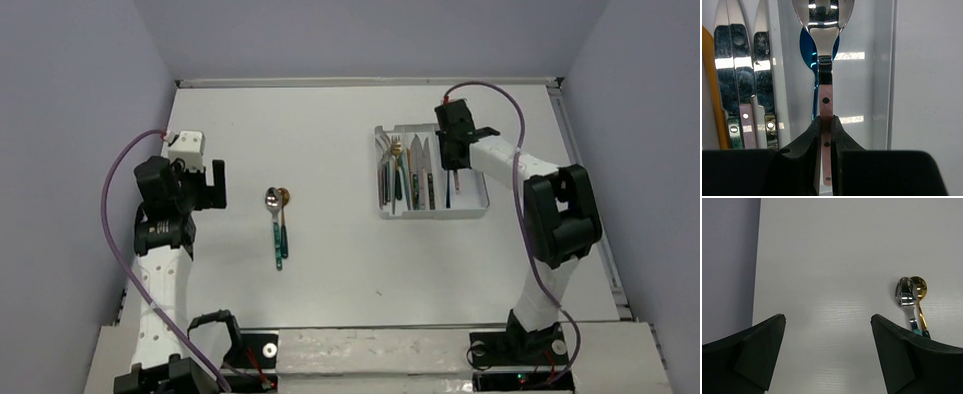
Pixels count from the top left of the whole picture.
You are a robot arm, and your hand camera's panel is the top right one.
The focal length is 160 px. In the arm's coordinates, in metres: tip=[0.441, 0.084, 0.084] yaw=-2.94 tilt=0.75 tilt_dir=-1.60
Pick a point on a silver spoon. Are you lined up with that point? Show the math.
Silver spoon: pixel (825, 61)
Going straight down, the gripper lands at: (822, 110)
Offset right in the image ≈ -0.003 m
Offset up in the image ≈ 0.052 m
Image right, in the arm's axes = (cos(yaw), sin(yaw)) = (cos(-2.94), sin(-2.94)) = (-0.980, -0.200)
Image up, in the arm's axes = (-sin(yaw), cos(yaw)) = (0.200, -0.980)
Move = offset right × image right + offset up × image up = -0.003 × (-0.980, -0.200) + 0.052 × (0.200, -0.980) = (0.013, -0.050) m
Target = tip + move = (0.441, 0.084) + (0.013, -0.050) = (0.454, 0.034) m
Distance to move = √(0.013² + (-0.050)²) = 0.052 m
Lined up (within 0.02 m)? 0.052 ≥ 0.02, so no
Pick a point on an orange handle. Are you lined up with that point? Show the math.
Orange handle: pixel (711, 81)
Going straight down, the gripper lands at: (822, 110)
Offset right in the image ≈ -0.110 m
Offset up in the image ≈ 0.037 m
Image right, in the arm's axes = (cos(yaw), sin(yaw)) = (cos(-2.94), sin(-2.94)) = (-0.980, -0.200)
Image up, in the arm's axes = (-sin(yaw), cos(yaw)) = (0.200, -0.980)
Move = offset right × image right + offset up × image up = -0.110 × (-0.980, -0.200) + 0.037 × (0.200, -0.980) = (0.115, -0.014) m
Target = tip + move = (0.441, 0.084) + (0.115, -0.014) = (0.556, 0.070) m
Distance to move = √(0.115² + (-0.014)²) = 0.116 m
Lined up (within 0.02 m)? 0.116 ≥ 0.02, so no
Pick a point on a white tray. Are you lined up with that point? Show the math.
White tray: pixel (883, 81)
Going straight down, the gripper lands at: (822, 110)
Offset right in the image ≈ 0.073 m
Offset up in the image ≈ 0.032 m
Image right, in the arm's axes = (cos(yaw), sin(yaw)) = (cos(-2.94), sin(-2.94)) = (-0.980, -0.200)
Image up, in the arm's axes = (-sin(yaw), cos(yaw)) = (0.200, -0.980)
Move = offset right × image right + offset up × image up = 0.073 × (-0.980, -0.200) + 0.032 × (0.200, -0.980) = (-0.065, -0.046) m
Target = tip + move = (0.441, 0.084) + (-0.065, -0.046) = (0.376, 0.038) m
Distance to move = √((-0.065)² + (-0.046)²) = 0.080 m
Lined up (within 0.02 m)? 0.080 ≥ 0.02, so no
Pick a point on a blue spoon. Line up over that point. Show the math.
Blue spoon: pixel (807, 47)
Going straight down, the gripper lands at: (822, 110)
Offset right in the image ≈ -0.015 m
Offset up in the image ≈ 0.067 m
Image right, in the arm's axes = (cos(yaw), sin(yaw)) = (cos(-2.94), sin(-2.94)) = (-0.980, -0.200)
Image up, in the arm's axes = (-sin(yaw), cos(yaw)) = (0.200, -0.980)
Move = offset right × image right + offset up × image up = -0.015 × (-0.980, -0.200) + 0.067 × (0.200, -0.980) = (0.028, -0.063) m
Target = tip + move = (0.441, 0.084) + (0.028, -0.063) = (0.469, 0.021) m
Distance to move = √(0.028² + (-0.063)²) = 0.069 m
Lined up before moving (within 0.02 m)? 0.069 ≥ 0.02, so no
